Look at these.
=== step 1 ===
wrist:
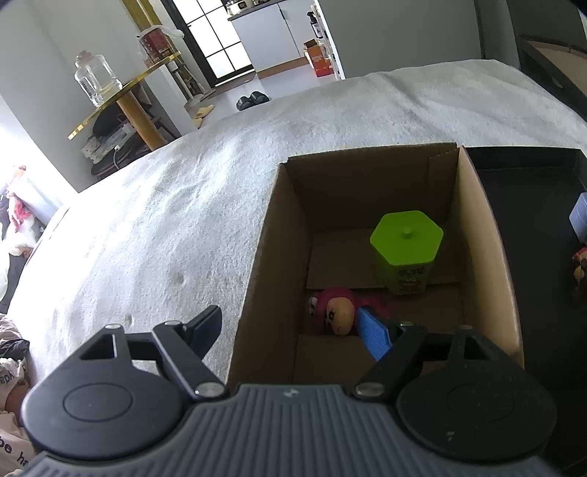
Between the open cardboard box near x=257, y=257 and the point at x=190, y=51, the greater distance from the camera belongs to the point at x=190, y=51.
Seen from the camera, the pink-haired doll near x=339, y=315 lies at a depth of 18.9 cm.
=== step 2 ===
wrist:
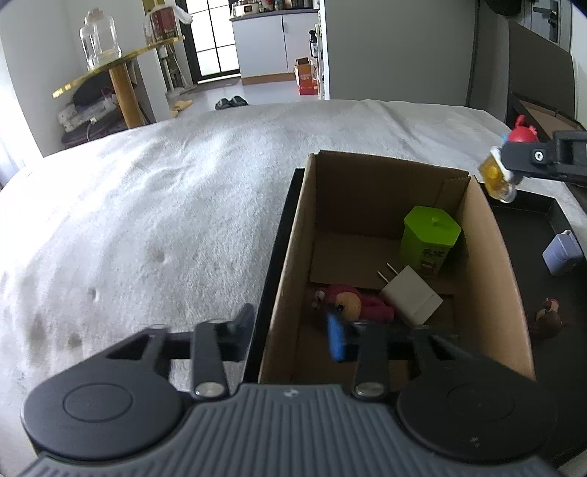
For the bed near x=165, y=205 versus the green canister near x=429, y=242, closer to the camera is the green canister.
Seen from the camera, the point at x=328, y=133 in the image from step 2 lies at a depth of 48.1 cm.
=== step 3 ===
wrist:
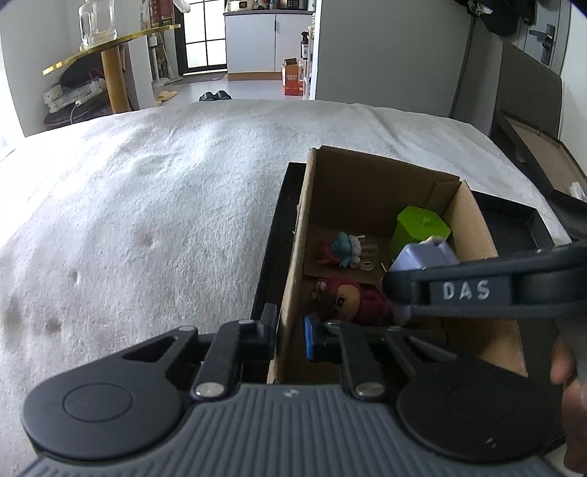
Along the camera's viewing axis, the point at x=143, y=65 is 125.3 cm out.
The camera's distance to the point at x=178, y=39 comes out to 219.3 cm.
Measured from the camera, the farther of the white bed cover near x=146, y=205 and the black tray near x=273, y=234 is the white bed cover.
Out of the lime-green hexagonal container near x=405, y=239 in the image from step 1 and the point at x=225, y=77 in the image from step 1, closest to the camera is the lime-green hexagonal container near x=405, y=239 in the image from step 1.
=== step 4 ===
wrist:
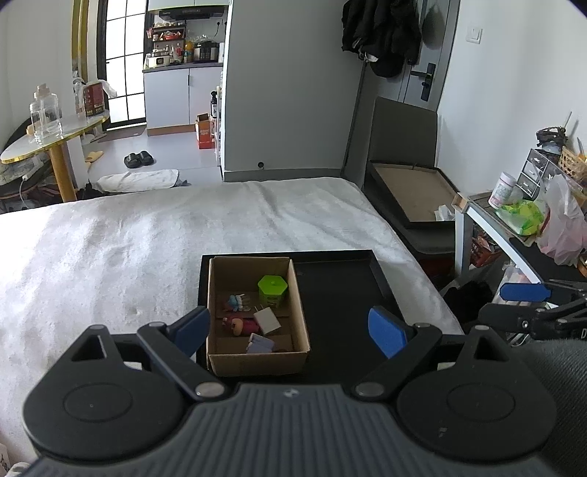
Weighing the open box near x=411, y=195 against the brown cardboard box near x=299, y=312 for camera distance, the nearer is the brown cardboard box.
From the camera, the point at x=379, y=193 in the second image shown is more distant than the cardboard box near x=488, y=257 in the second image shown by 7.0 cm.
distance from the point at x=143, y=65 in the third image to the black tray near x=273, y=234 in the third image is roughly 173.1 cm
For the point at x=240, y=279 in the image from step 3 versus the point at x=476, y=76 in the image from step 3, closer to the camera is the point at x=240, y=279 in the image from step 3.
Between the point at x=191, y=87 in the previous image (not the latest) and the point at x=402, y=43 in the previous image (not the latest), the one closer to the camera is the point at x=402, y=43 in the previous image (not the latest).
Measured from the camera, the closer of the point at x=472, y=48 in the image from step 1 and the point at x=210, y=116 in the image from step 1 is the point at x=472, y=48 in the image from step 1.
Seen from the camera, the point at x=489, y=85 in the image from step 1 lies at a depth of 35.2 cm.
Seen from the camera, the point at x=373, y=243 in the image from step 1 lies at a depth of 18.7 cm.
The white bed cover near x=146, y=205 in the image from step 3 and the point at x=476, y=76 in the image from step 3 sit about 167.4 cm from each other.
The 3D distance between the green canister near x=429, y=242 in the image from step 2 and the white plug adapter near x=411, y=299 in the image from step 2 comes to 4.8 cm.
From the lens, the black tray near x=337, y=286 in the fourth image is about 58.2 cm away.
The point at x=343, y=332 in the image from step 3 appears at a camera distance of 9.5 cm.
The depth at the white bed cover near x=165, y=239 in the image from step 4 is 65.1 cm.
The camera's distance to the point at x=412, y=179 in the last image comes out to 99.8 cm.
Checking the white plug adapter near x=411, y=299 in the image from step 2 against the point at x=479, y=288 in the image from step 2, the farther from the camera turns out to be the white plug adapter near x=411, y=299 in the image from step 2.
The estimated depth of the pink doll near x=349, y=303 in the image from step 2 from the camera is 19.3 cm.
